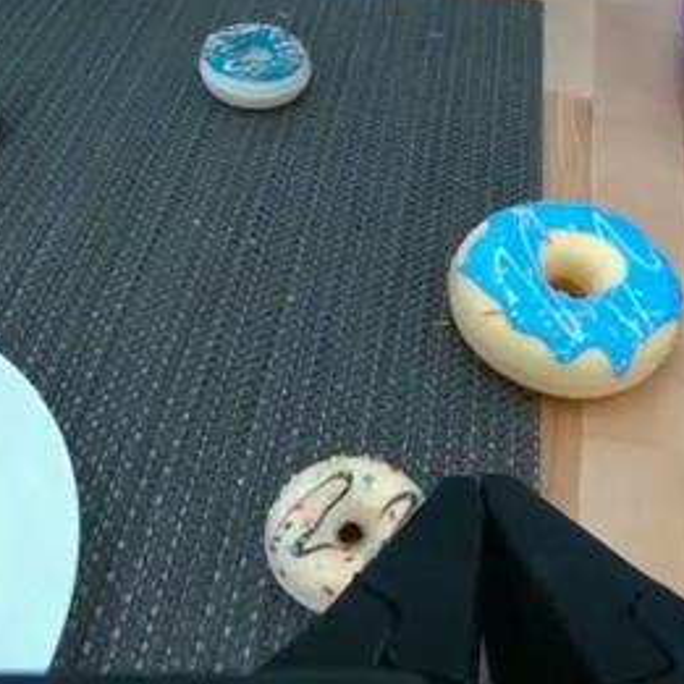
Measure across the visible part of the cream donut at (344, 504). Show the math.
True size ≈ 4.4 cm
Edge pixels: (276, 578), (383, 463)
Size in pixels = √((383 − 276)² + (578 − 463)²) = 157 px
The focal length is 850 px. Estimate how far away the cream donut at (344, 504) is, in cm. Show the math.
Depth = focal length × true size ÷ size in pixels = 850 × 4.4 ÷ 157 = 23.8 cm
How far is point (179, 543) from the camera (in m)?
0.242
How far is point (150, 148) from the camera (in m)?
0.350
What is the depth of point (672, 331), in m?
0.285
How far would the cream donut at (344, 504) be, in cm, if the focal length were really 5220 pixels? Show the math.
Depth = focal length × true size ÷ size in pixels = 5220 × 4.4 ÷ 157 = 146.3 cm
